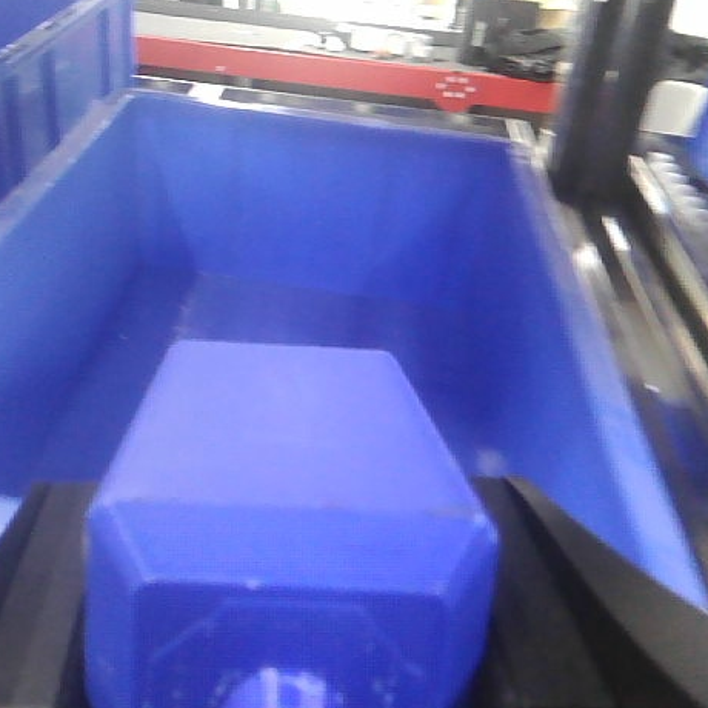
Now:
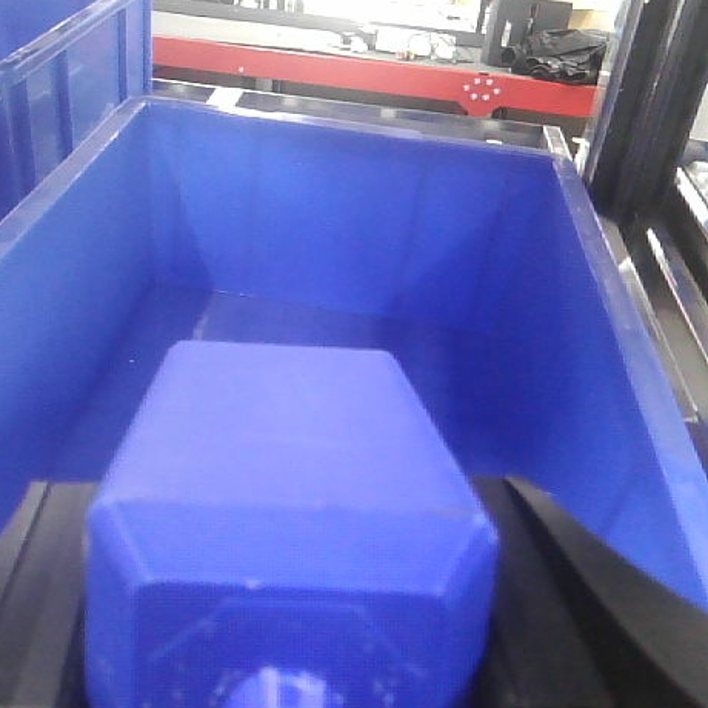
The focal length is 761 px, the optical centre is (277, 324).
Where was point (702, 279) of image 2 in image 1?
[658, 263]
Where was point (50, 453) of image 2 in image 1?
[47, 418]
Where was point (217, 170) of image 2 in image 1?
[200, 158]
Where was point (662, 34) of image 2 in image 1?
[614, 32]
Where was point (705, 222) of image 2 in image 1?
[660, 209]
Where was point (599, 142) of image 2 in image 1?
[562, 134]
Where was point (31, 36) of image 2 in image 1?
[17, 34]
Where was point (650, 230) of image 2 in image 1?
[608, 216]
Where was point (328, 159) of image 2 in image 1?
[303, 148]
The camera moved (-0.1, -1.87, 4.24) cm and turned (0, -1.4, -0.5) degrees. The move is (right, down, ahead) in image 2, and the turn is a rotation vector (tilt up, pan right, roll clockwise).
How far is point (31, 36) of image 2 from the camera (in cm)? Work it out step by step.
Match in image 1: (17, 34)
Lens distortion: small
Corrected for the turn = (17, 34) rotated by (0, 1.4, 0.5) degrees = (40, 34)
Disparity in x = 40 − 31 = 9 px, too small to triangulate
Depth ≈ 106.4 cm
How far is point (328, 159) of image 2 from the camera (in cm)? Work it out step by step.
Match in image 1: (303, 148)
Lens distortion: small
Corrected for the turn = (303, 148) rotated by (0, 1.4, 0.5) degrees = (323, 148)
Disparity in y = 148 − 159 = -11 px
Pixels from centre = 148 − 324 = -176 px
Depth = (focal length × move down − pixels from centre × move ahead) ÷ disparity = (761 × (-1.87) − (-176) × 4.24) ÷ (-11) = (-1423.07 − (-746.24)) ÷ (-11) = -676.83 ÷ (-11) = 61.5 cm
